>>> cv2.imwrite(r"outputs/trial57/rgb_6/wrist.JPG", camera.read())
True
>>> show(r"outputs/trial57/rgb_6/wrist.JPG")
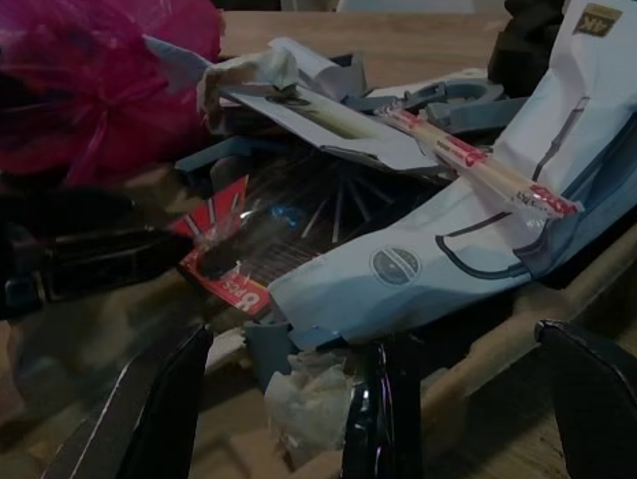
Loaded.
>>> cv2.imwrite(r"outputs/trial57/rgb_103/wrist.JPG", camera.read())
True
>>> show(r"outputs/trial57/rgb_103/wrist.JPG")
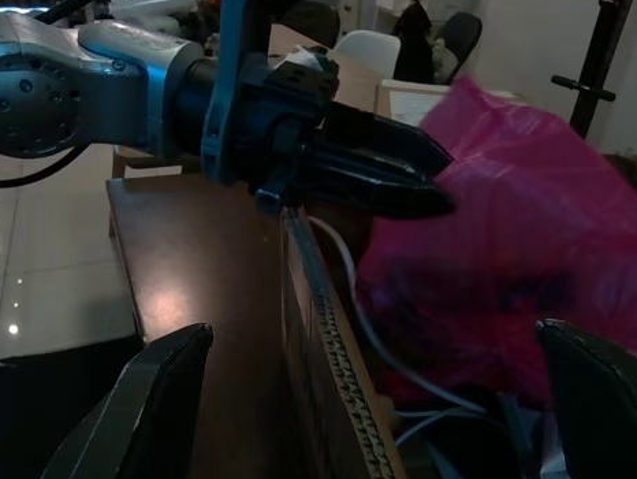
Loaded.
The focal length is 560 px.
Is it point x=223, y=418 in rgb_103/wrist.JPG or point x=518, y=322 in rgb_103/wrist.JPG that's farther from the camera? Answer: Point x=223, y=418 in rgb_103/wrist.JPG.
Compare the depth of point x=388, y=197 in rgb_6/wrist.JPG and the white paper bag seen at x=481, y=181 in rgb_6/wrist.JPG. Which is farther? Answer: Point x=388, y=197 in rgb_6/wrist.JPG.
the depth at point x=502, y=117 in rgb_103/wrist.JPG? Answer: Around 11 inches.
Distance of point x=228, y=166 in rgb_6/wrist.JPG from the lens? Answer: Around 13 inches.
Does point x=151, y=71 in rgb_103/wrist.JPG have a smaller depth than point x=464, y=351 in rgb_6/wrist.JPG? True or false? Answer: False.
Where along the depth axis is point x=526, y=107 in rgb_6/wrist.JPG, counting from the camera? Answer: Around 9 inches.
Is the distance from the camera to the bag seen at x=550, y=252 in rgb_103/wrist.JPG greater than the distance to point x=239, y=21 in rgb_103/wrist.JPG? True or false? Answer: True.
